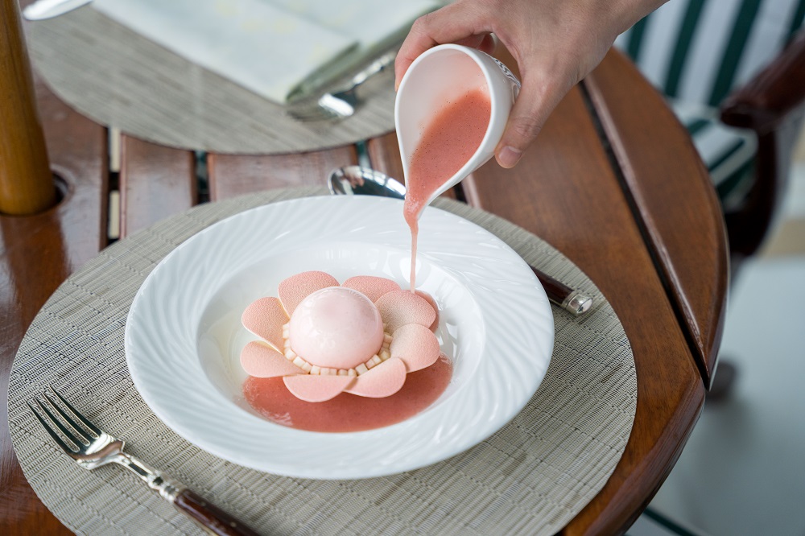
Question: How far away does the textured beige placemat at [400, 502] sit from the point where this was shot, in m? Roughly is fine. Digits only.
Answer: 0.64

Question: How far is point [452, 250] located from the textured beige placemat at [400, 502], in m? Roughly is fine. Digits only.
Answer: 0.18

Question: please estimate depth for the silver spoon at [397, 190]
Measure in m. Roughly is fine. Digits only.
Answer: 0.83

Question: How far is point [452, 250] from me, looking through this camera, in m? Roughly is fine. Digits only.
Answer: 0.75

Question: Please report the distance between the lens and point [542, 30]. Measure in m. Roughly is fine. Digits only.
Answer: 0.75

